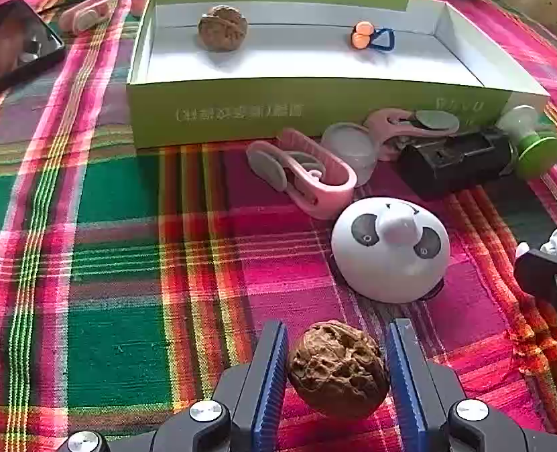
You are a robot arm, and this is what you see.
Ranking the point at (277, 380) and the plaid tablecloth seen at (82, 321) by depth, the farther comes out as the plaid tablecloth seen at (82, 321).
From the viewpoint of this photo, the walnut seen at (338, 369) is 3.9 in away.
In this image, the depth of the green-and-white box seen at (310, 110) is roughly 7.5 in.
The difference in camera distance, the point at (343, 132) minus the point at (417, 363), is 3.6 in.
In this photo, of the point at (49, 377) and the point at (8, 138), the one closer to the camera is the point at (49, 377).
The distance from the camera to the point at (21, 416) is 4.2 in.
